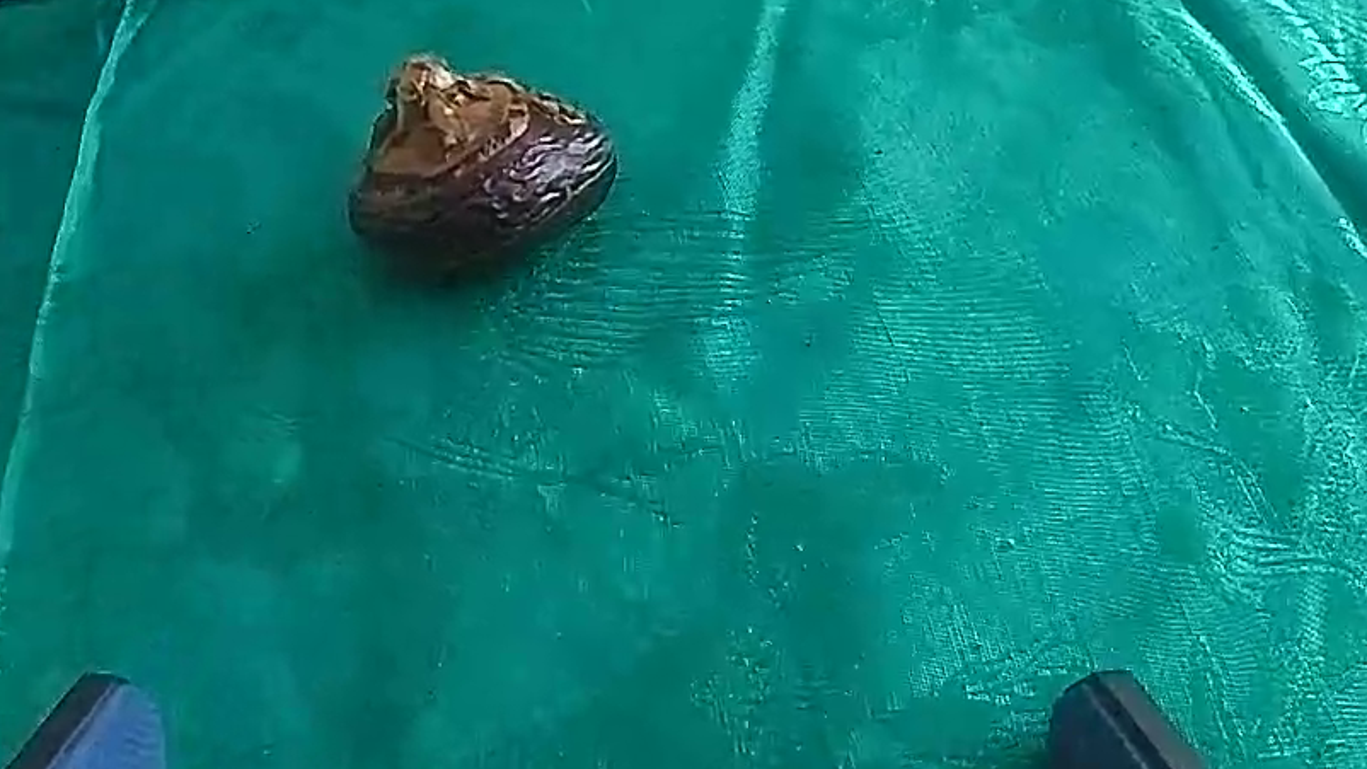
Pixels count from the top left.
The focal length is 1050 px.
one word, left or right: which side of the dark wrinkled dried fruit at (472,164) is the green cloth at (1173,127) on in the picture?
Right.
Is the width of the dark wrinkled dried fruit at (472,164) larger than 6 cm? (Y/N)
N.
